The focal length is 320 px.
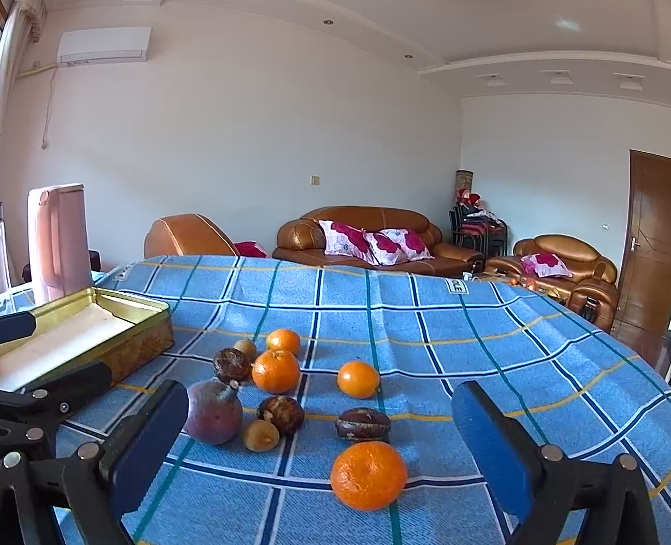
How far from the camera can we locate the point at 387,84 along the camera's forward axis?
10.972ft

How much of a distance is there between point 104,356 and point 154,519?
183mm

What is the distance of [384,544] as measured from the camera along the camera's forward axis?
135 millimetres

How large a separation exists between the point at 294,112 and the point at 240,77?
2.098 ft

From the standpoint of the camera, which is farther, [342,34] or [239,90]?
[342,34]

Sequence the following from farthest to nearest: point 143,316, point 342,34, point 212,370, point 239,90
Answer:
point 342,34 → point 239,90 → point 143,316 → point 212,370

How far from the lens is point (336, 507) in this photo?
0.17 m

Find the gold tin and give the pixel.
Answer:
(132, 316)

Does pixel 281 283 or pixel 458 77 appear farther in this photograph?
pixel 458 77

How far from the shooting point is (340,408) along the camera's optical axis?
275mm

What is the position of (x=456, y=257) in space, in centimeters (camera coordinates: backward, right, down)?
(-330.7, 132.0, -17.7)

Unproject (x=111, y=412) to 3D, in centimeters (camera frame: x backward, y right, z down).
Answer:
(-21.8, -20.6, 12.7)

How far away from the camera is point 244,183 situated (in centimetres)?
267.6

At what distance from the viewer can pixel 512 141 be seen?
366.9 cm

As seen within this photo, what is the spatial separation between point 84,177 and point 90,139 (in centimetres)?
31.0

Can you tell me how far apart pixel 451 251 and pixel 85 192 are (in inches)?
142.87

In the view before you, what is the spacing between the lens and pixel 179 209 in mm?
2386

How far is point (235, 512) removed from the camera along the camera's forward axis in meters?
0.15
